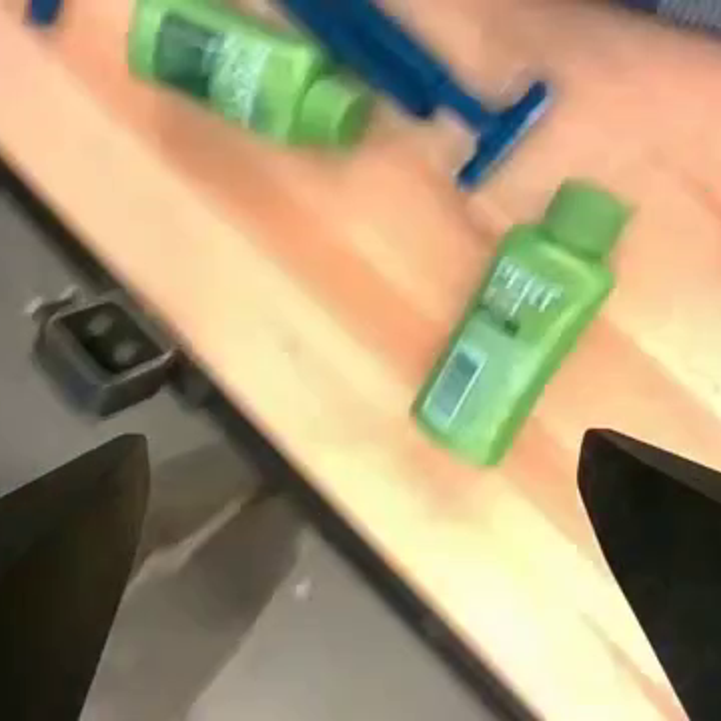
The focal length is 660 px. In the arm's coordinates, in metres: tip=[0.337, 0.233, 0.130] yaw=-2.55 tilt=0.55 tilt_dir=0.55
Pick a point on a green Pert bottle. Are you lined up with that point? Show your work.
Green Pert bottle: pixel (549, 281)
Spot straight below the gripper: (546, 314)
Gap right in the image ≈ -0.001 m
Gap up in the image ≈ 0.009 m
Image right, in the arm's axes = (cos(yaw), sin(yaw)) = (cos(-2.55), sin(-2.55)) = (-0.830, -0.558)
Image up, in the arm's axes = (-sin(yaw), cos(yaw)) = (0.558, -0.830)
Move = gap right × image right + gap up × image up = -0.001 × (-0.830, -0.558) + 0.009 × (0.558, -0.830) = (0.006, -0.007) m
New position = tip + move = (0.337, 0.233) + (0.006, -0.007) = (0.343, 0.226) m
Length of the move = √(0.006² + (-0.007)²) = 0.009 m
Lined up (within 0.02 m)? 0.009 < 0.02, so yes
